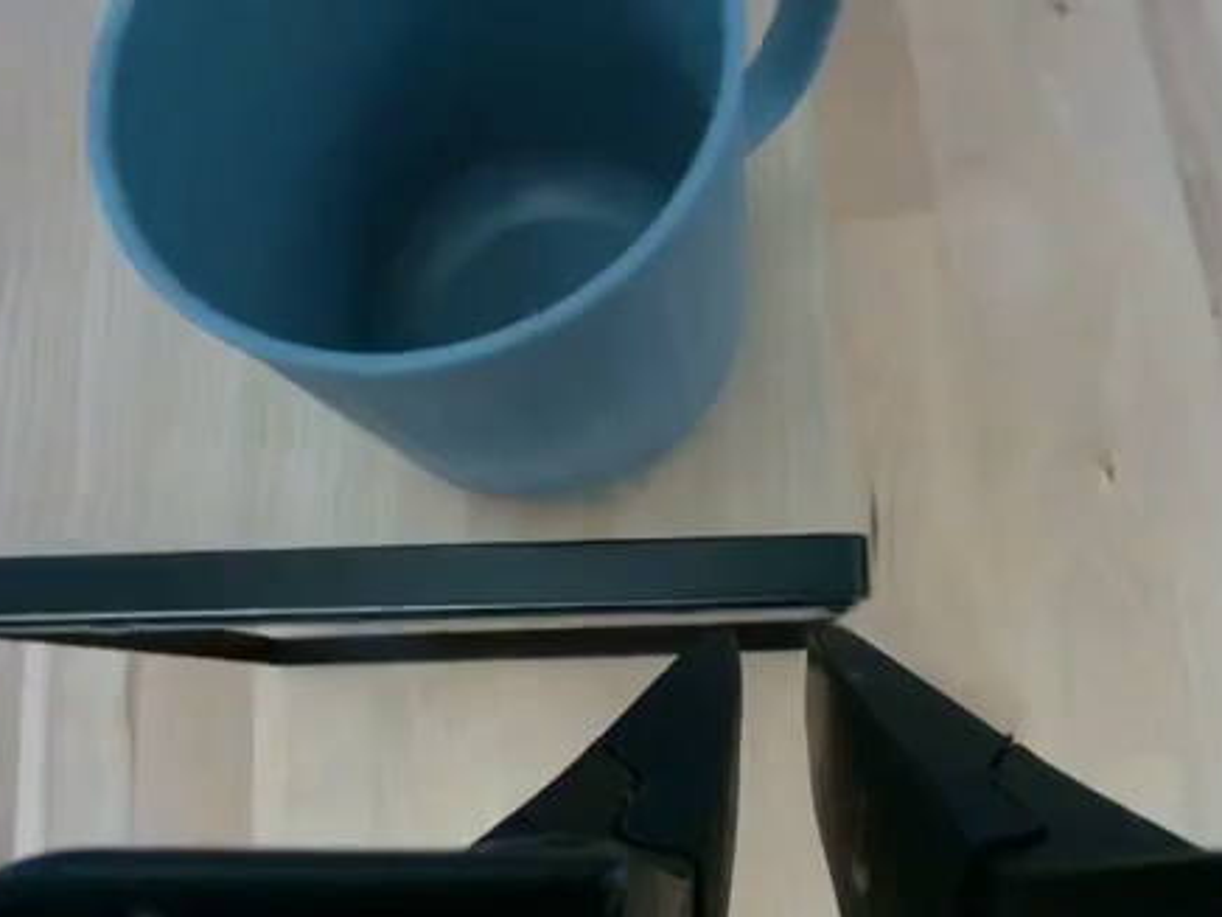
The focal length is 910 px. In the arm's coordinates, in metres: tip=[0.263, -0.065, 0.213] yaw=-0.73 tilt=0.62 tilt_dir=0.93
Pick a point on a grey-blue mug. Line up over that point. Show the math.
Grey-blue mug: pixel (421, 180)
Where the gripper would land: (754, 734)
Gap right in the image ≈ -0.068 m
Gap up in the image ≈ 0.108 m
Image right, in the arm's axes = (cos(yaw), sin(yaw)) = (cos(-0.73), sin(-0.73)) = (0.745, -0.667)
Image up, in the arm's axes = (-sin(yaw), cos(yaw)) = (0.667, 0.745)
Move = gap right × image right + gap up × image up = -0.068 × (0.745, -0.667) + 0.108 × (0.667, 0.745) = (0.021, 0.126) m
New position = tip + move = (0.263, -0.065) + (0.021, 0.126) = (0.284, 0.061) m
Distance to move = √(0.021² + 0.126²) = 0.128 m
Already lined up (within 0.02 m)? 0.128 ≥ 0.02, so no
